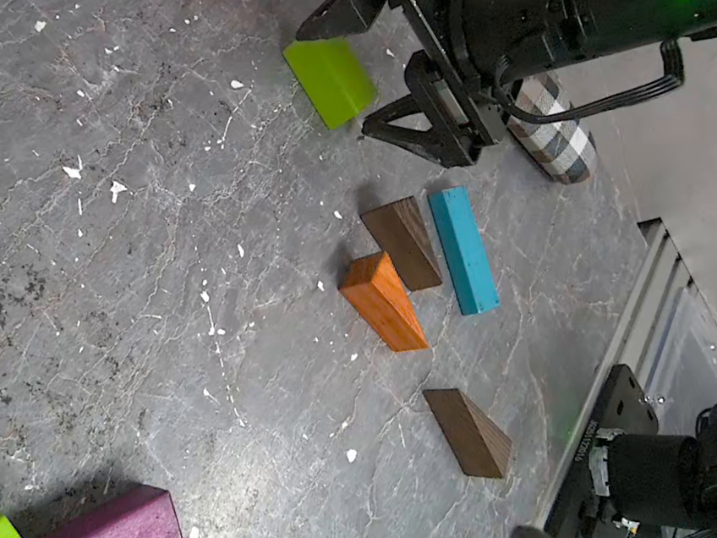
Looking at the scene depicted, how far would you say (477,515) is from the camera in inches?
16.55

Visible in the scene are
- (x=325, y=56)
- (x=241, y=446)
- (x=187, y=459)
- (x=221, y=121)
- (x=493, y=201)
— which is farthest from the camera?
(x=493, y=201)

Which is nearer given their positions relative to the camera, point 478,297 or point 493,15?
point 493,15

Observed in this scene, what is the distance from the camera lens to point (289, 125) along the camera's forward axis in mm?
368

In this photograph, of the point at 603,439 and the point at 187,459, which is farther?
the point at 603,439

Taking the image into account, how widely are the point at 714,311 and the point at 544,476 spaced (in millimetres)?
406

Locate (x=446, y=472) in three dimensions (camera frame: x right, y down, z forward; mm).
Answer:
(53, 126, 408)

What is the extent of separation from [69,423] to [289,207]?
17.8 centimetres

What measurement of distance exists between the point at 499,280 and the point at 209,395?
282 millimetres

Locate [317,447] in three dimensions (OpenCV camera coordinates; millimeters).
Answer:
(-27, 97, 335)

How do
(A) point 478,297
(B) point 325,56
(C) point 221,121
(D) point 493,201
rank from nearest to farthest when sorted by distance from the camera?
(C) point 221,121, (B) point 325,56, (A) point 478,297, (D) point 493,201

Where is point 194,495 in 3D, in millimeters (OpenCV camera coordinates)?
(-83, 106, 275)

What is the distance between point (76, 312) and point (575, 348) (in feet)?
1.446

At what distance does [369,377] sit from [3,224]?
236 millimetres

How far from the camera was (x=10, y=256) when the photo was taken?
0.230 meters

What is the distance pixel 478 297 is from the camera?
17.66 inches

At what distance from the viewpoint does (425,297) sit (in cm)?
43.0

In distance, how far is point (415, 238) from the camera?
1.272 feet

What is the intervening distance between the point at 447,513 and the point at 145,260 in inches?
10.04

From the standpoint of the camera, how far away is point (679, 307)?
2.365 ft

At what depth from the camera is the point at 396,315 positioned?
0.364 meters

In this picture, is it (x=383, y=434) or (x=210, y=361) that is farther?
(x=383, y=434)

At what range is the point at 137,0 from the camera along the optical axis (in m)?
0.304
